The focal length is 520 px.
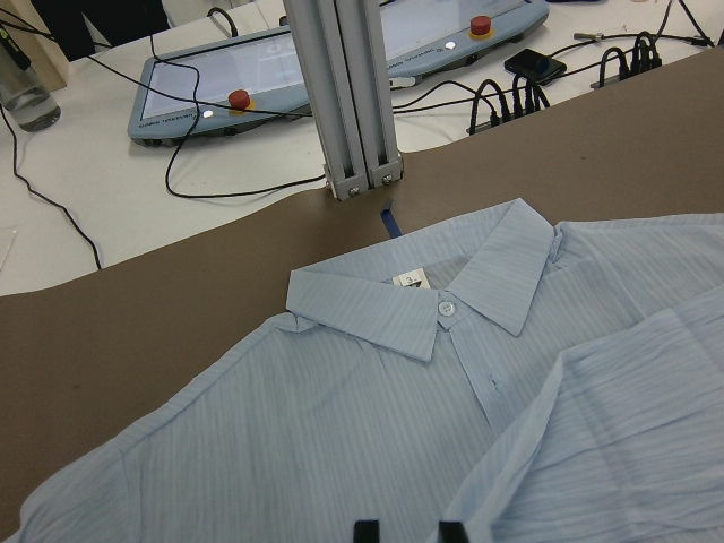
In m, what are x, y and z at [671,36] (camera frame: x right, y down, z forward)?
(0.436, -0.330, 0.737)

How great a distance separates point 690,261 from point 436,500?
0.256m

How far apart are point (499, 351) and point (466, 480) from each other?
0.093 metres

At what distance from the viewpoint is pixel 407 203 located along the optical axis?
46.6 cm

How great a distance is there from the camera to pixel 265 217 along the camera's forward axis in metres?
0.483

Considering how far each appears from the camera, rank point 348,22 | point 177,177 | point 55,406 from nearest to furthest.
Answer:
point 348,22
point 55,406
point 177,177

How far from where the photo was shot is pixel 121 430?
37.3cm

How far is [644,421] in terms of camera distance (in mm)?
321

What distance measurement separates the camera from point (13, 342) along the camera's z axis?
0.436 meters

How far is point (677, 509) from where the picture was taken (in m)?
0.285

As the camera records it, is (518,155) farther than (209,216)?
No

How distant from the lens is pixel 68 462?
36.3 centimetres

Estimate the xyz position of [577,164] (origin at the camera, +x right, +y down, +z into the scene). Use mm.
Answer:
(191, -94, 466)

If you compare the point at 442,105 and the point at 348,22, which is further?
the point at 442,105

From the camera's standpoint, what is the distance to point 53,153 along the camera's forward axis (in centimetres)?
79.6

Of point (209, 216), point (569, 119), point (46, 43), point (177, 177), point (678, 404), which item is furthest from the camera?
point (46, 43)

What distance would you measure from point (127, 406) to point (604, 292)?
359 mm

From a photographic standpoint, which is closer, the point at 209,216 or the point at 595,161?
the point at 595,161

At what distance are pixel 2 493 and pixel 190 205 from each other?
39.7cm

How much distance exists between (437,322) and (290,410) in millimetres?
122

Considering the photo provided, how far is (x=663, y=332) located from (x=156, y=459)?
0.354 m

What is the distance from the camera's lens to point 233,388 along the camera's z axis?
1.240 ft

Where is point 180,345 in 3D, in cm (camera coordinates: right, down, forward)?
(-14.3, 5.9, 40.9)
